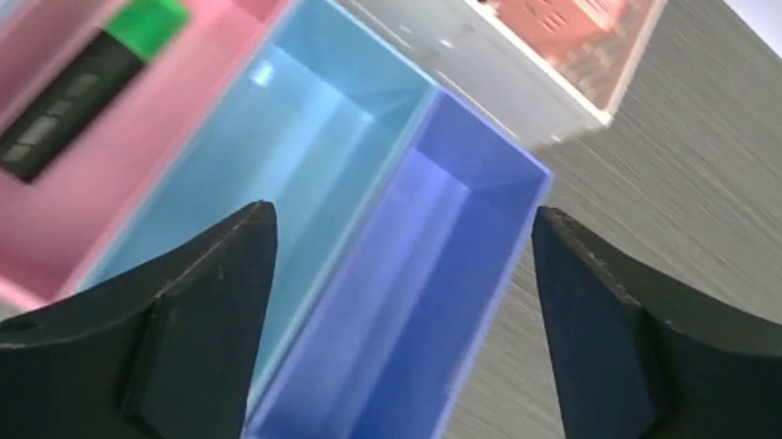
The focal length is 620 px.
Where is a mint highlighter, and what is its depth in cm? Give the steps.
Position in the image: (150, 21)
Edge pixels: (68, 63), (110, 103)
Span in the image = √((110 - 68)² + (103 - 63)²) = 58 px
True span ≈ 2.4 cm
Depth = focal length · true span / span in the image = 620 · 2.4 / 58 = 25.7 cm
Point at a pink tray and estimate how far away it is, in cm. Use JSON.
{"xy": [24, 243], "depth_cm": 25.9}
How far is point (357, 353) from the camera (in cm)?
31.2
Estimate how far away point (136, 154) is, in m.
0.285
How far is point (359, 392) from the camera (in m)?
0.309
